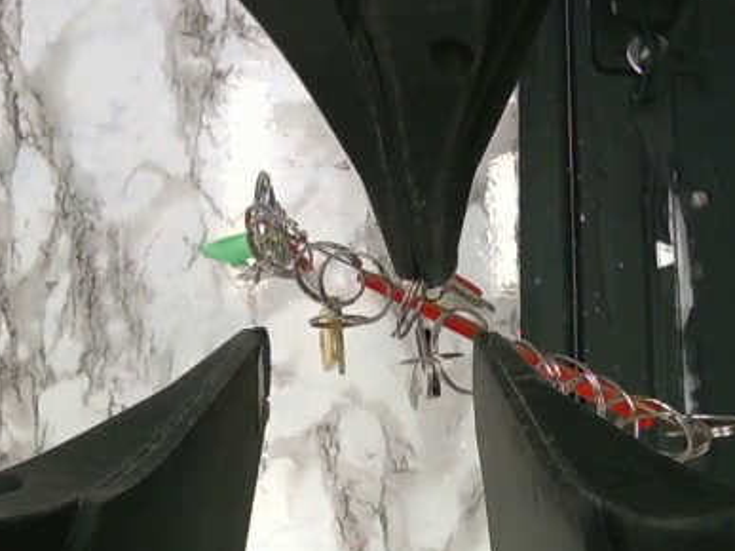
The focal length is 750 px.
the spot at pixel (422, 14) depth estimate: 11.5 centimeters.
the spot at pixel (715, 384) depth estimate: 44.0 centimeters.
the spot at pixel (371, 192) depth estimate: 16.6 centimeters.
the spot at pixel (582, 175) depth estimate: 46.1 centimeters.
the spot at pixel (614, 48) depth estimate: 46.7 centimeters.
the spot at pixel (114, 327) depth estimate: 43.5 centimeters.
